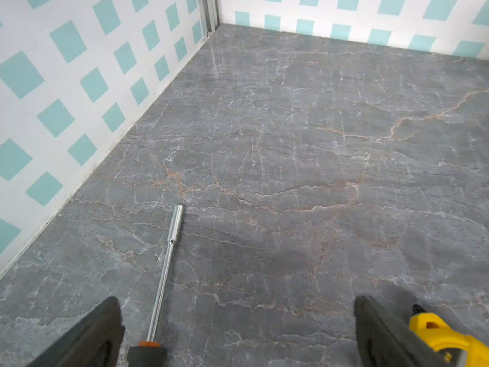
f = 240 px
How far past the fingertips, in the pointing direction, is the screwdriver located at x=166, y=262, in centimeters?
7.9 centimeters
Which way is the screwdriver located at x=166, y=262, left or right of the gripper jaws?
Left
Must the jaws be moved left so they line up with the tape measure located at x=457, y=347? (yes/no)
No
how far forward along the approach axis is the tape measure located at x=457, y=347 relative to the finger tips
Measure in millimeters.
15 millimeters
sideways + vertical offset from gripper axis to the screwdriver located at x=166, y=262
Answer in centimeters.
Left by 5.5 centimeters, then down by 5.4 centimeters
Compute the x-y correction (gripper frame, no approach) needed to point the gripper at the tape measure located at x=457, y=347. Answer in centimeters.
Right by 12.4 centimeters, then down by 5.0 centimeters
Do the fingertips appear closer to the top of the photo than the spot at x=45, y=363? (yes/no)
Yes
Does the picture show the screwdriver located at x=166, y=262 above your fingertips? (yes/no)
Yes
